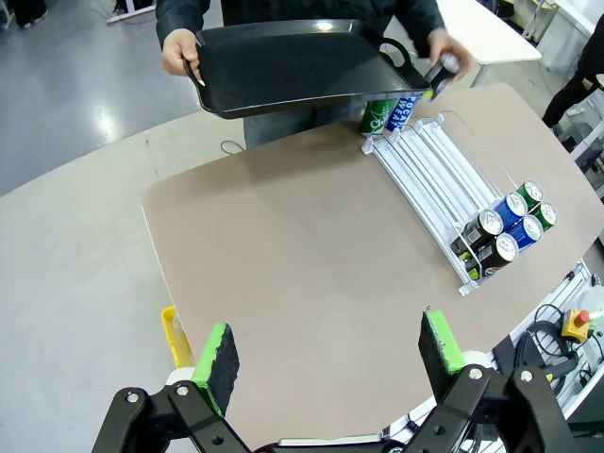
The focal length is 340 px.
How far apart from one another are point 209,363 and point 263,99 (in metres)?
0.455

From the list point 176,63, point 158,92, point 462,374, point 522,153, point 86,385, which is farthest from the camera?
point 158,92

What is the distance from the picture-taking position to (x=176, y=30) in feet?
1.623

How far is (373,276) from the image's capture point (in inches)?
24.28

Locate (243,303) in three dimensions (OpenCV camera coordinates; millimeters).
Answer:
(-110, 105, 569)

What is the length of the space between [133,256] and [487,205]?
58.48 inches

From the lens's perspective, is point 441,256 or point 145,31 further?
point 145,31

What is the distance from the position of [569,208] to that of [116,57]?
2907 mm

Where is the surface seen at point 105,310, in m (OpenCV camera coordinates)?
(-0.942, 0.315, 1.369)

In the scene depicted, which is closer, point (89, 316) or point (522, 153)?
point (522, 153)

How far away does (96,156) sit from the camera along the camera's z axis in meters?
1.695

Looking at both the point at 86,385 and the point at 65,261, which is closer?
the point at 86,385

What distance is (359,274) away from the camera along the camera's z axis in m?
0.616

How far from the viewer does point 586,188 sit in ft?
2.676

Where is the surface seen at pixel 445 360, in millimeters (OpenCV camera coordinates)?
(48, 41, 107)

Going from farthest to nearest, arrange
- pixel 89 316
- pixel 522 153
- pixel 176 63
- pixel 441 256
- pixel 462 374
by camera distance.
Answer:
pixel 89 316
pixel 522 153
pixel 441 256
pixel 176 63
pixel 462 374

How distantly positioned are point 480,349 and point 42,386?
1.760 m

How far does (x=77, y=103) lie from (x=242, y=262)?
2.180 metres

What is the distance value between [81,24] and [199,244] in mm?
3365

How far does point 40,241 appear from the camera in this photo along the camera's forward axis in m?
1.440

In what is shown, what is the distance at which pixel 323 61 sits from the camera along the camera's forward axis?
1.840 feet

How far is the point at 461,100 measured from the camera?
867 mm

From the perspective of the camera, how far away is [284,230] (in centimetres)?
63.3
